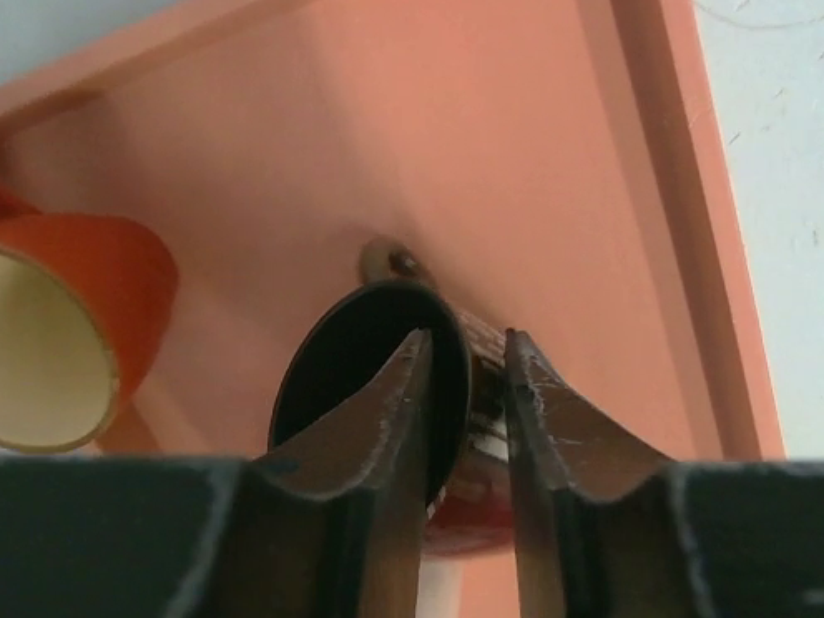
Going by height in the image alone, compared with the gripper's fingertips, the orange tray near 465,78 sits higher.
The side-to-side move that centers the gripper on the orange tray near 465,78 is 0.1 cm left.
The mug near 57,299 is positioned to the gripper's left.
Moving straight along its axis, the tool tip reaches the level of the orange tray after 8.0 cm.
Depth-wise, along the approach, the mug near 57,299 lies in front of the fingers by 1.7 cm.
